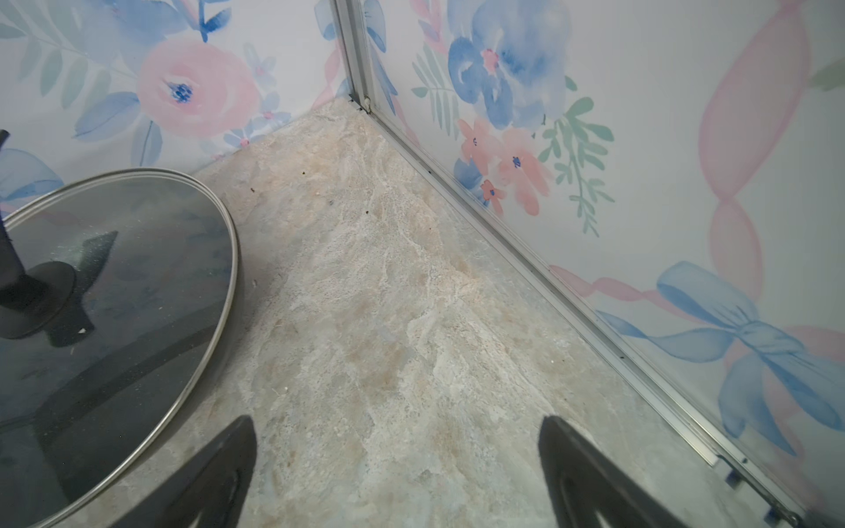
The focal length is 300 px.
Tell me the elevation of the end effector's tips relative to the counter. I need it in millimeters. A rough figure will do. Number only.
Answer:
207
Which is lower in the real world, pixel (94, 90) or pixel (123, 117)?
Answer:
pixel (123, 117)
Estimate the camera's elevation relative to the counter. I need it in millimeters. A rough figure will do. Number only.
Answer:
315
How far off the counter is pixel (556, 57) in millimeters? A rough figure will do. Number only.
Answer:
174
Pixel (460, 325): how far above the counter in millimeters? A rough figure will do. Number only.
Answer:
0
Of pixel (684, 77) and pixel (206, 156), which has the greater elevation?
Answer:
pixel (684, 77)
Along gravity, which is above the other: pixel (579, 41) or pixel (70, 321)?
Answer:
pixel (579, 41)
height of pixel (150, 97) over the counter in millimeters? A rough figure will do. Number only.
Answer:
98
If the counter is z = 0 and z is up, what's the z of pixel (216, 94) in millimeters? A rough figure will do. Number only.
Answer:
72
